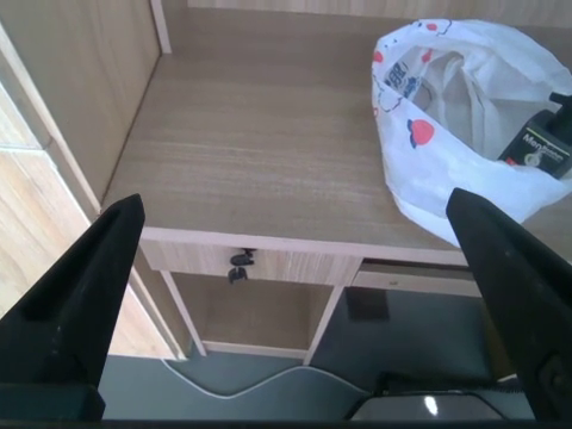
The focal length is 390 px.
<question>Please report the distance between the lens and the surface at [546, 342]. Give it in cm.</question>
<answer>Around 8.7 centimetres.</answer>
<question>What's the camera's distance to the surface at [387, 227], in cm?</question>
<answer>Around 45.7 centimetres.</answer>
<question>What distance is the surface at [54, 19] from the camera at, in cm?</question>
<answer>Around 32.9 centimetres.</answer>
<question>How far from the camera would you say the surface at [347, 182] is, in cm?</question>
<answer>Around 49.0 centimetres.</answer>
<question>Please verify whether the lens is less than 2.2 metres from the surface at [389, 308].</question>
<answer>Yes.</answer>
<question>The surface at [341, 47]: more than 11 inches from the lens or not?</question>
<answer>Yes.</answer>
